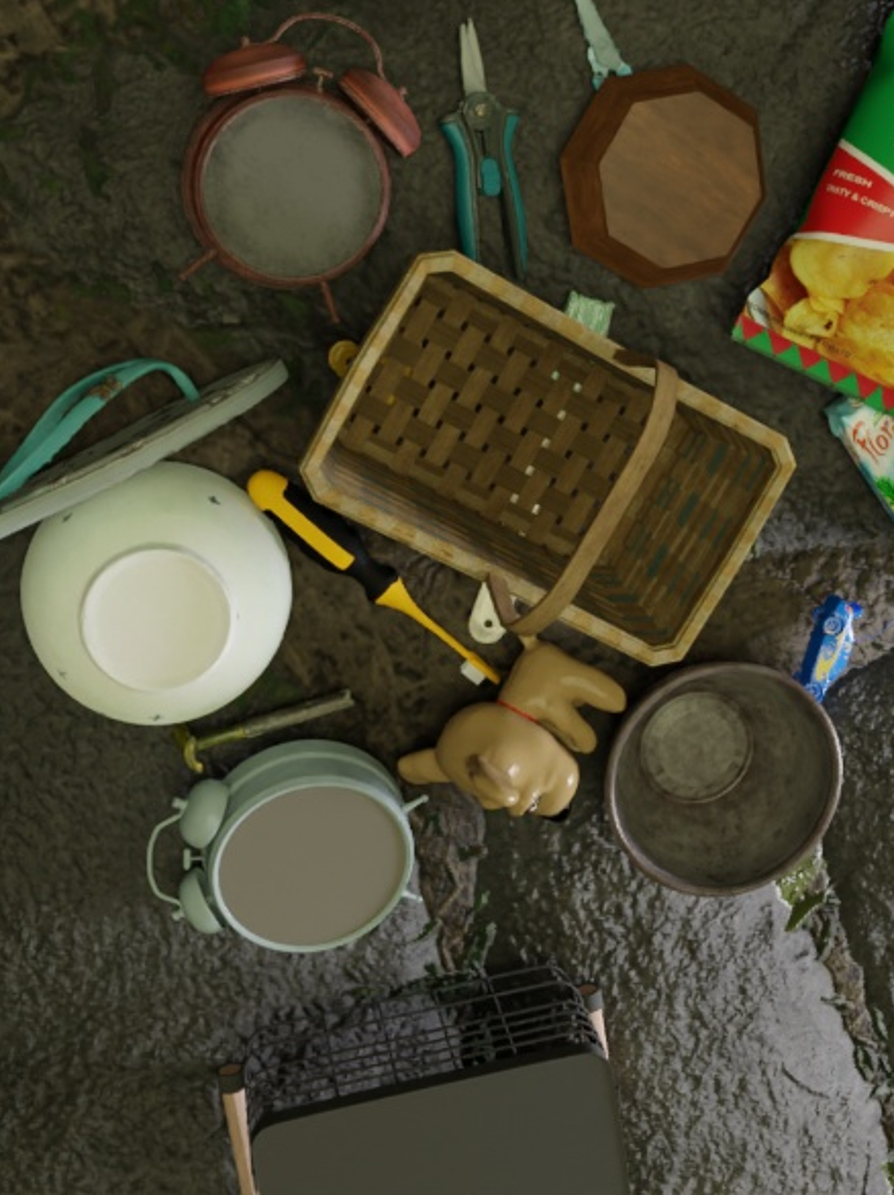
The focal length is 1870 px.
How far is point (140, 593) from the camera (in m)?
1.01
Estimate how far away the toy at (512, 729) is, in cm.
109.5
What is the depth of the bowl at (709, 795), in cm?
113.4
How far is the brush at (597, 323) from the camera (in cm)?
111.0
